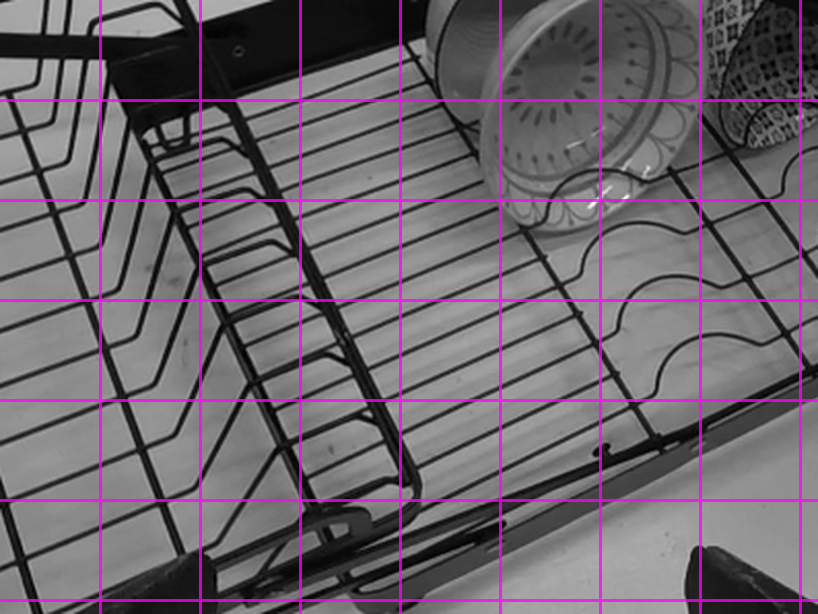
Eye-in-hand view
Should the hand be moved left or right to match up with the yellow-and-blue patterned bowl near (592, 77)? right
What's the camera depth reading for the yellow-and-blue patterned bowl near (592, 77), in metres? ~0.400 m
